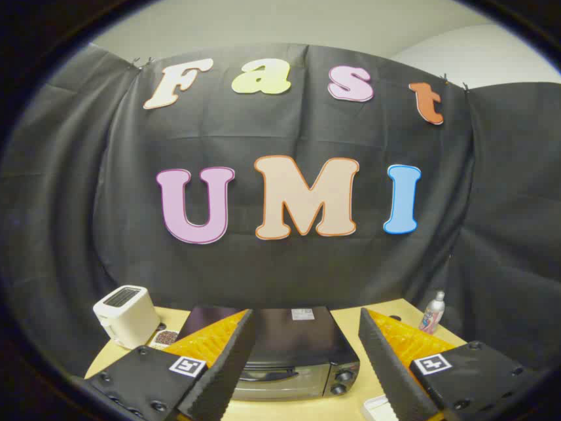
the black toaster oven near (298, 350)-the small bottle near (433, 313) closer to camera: The black toaster oven.
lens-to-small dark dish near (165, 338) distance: 48.7 cm.
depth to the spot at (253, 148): 69.3 cm.
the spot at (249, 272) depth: 73.1 cm.
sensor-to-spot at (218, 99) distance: 67.1 cm.
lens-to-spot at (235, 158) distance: 69.4 cm.
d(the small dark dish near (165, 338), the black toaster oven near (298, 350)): 48.5 cm.
